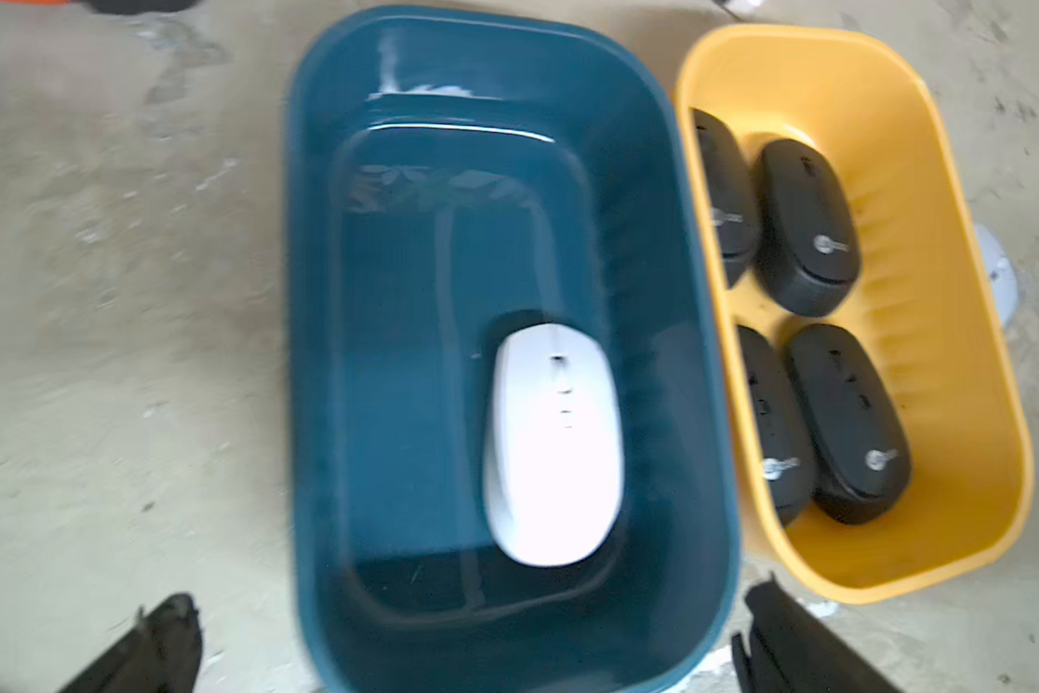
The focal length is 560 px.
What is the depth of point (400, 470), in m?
0.245
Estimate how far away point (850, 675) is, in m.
0.073
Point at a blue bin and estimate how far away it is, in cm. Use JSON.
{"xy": [491, 207], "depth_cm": 28.0}
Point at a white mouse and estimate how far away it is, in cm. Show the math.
Position in the image: (551, 443)
Opposite edges: (485, 445), (620, 445)
Size in pixels = 620 - 485 = 135 px
Actual size: about 6.1 cm
Distance from the camera = focal length * actual size / size in pixels = 560 * 6.1 / 135 = 25.3 cm
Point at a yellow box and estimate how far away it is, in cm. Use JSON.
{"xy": [818, 86], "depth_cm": 31.3}
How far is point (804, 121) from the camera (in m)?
0.337
